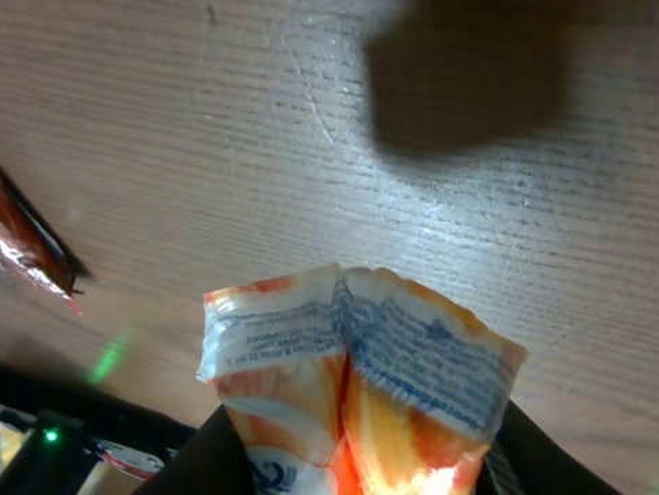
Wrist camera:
**Question:** Determine whether the surface at (452, 99) or the surface at (345, 417) is closer to the camera.
**Answer:** The surface at (345, 417)

**Question:** From this vantage point, how far off is the surface at (544, 329)? Answer in centimeters. A rough figure will do.
**Answer:** 16 cm

**Question:** Is the surface at (442, 124) nearer than 9 cm to the camera or not? Reply YES or NO.
**Answer:** NO

**Question:** Which is nearer in depth, the surface at (617, 35) or the surface at (89, 286)?
**Answer:** The surface at (617, 35)

